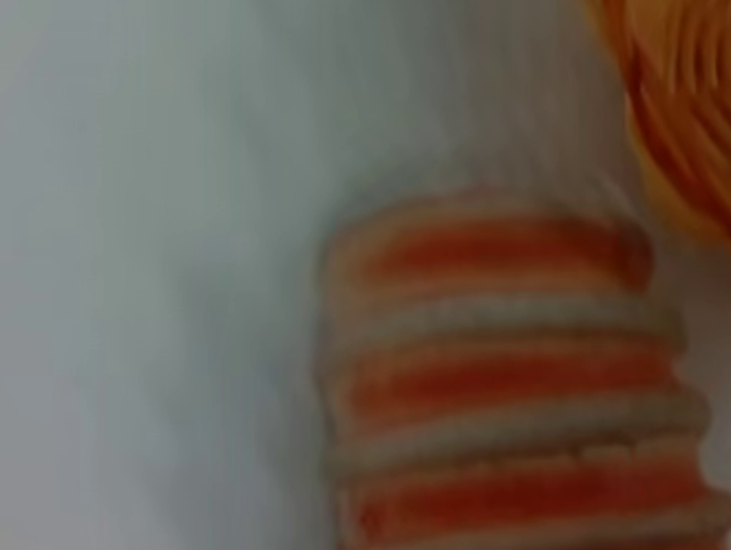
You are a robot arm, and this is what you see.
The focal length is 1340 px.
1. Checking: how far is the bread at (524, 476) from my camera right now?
18.8 cm
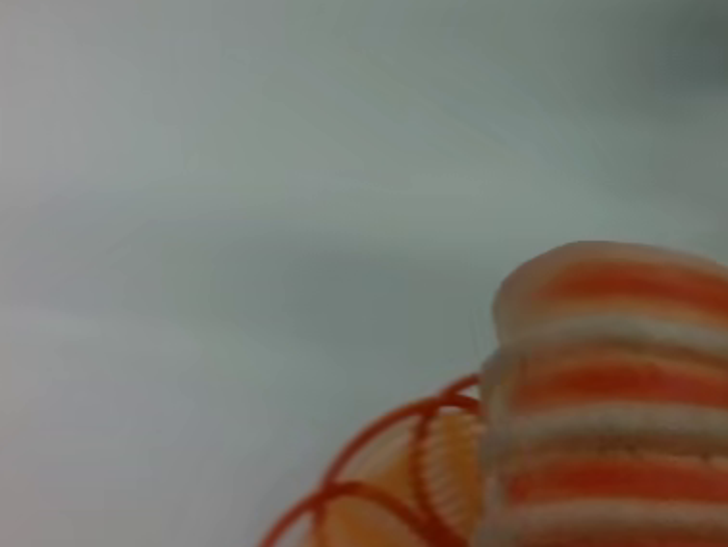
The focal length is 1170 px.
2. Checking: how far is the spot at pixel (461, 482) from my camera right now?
30.7 cm
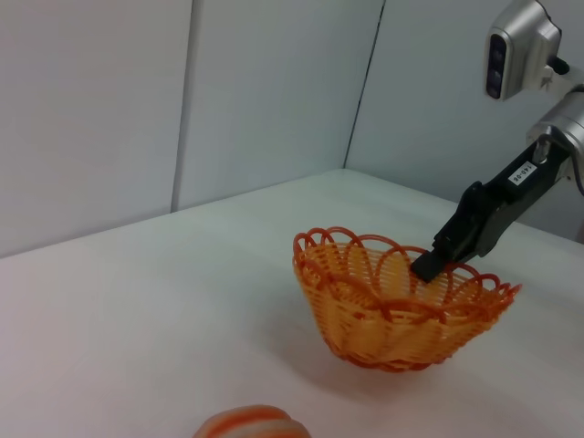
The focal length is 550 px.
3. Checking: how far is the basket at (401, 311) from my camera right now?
30.7 cm
